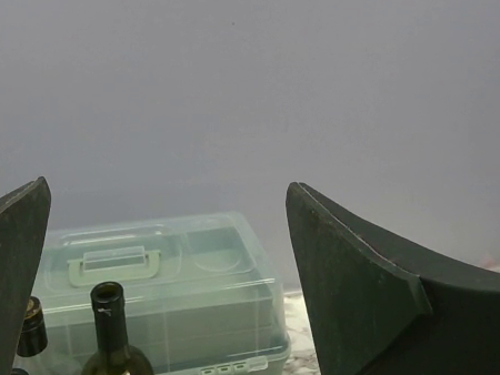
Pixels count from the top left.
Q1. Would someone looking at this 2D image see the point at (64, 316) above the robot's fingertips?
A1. no

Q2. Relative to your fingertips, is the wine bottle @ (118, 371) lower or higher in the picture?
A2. lower

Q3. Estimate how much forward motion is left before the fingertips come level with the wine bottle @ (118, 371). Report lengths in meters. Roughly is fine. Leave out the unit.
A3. 0.01

